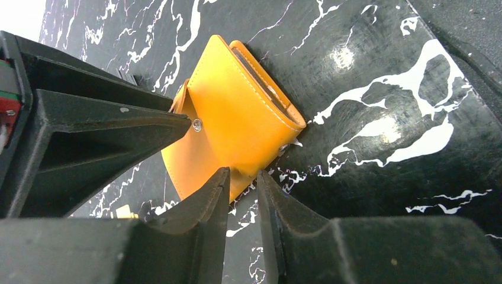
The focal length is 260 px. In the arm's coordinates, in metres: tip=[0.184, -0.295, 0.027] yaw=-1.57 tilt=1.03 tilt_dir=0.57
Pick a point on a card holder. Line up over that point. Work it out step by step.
Card holder: pixel (248, 120)
Where the gripper would land: (242, 174)
Error right in the picture ≈ 0.010 m
Error up in the picture ≈ 0.031 m
Picture right, in the arm's axes = (cos(yaw), sin(yaw)) = (cos(-1.57), sin(-1.57)) = (0.001, -1.000)
Picture up, in the arm's axes = (-sin(yaw), cos(yaw)) = (1.000, 0.001)
Move = error right × picture right + error up × picture up = 0.010 × (0.001, -1.000) + 0.031 × (1.000, 0.001) = (0.031, -0.010) m
Target = tip + move = (0.184, -0.295) + (0.031, -0.010) = (0.215, -0.305) m
Length of the move = √(0.031² + (-0.010)²) = 0.033 m
Already lined up (within 0.02 m)? 0.033 ≥ 0.02, so no
